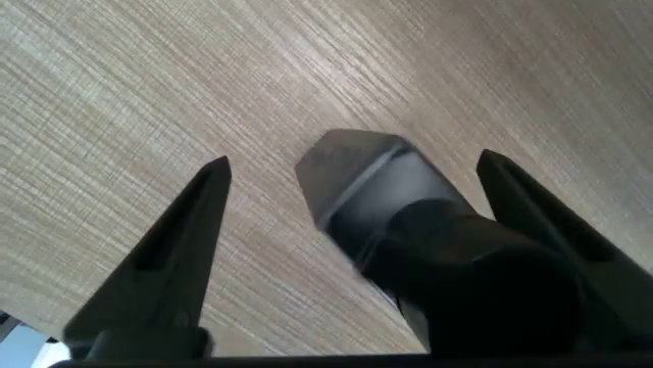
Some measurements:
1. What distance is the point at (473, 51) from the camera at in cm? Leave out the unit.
18.7
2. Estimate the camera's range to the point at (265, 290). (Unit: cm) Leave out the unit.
19.9
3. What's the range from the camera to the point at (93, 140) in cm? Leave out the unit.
16.5
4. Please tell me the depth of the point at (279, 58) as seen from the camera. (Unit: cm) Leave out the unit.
17.2
